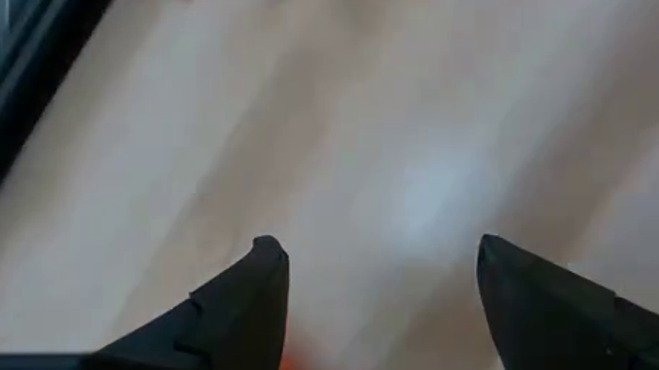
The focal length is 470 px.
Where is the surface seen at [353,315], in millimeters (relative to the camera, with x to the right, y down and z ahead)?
(9, 47, 171)

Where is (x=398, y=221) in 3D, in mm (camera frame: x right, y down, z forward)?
(25, 13, 170)

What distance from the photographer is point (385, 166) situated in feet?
0.570

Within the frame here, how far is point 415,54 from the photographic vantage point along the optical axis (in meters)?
0.175

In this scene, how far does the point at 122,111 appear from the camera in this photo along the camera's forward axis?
21.9 centimetres

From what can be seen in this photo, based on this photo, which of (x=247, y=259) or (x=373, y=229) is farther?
(x=373, y=229)

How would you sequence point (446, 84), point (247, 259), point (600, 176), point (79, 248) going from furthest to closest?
point (79, 248), point (446, 84), point (600, 176), point (247, 259)

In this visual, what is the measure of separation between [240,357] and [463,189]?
113 millimetres

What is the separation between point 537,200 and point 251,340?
116 millimetres

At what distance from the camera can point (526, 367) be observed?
0.275 feet

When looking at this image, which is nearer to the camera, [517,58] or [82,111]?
[517,58]

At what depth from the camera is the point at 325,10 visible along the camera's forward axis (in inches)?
7.49

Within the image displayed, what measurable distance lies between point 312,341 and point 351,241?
0.130 feet

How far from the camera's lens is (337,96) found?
184mm

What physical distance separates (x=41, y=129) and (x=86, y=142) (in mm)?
31

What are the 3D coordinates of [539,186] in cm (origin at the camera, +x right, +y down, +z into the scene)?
(7.0, 0.0, 15.5)

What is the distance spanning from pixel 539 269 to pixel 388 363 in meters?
0.094

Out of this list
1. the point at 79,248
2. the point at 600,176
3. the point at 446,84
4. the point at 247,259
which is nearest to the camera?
the point at 247,259

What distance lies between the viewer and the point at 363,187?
0.175 meters

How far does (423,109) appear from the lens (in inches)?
6.76

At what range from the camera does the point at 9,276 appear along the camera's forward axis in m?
0.229

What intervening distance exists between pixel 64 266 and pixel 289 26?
0.491ft

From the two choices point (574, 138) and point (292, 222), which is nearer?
point (574, 138)
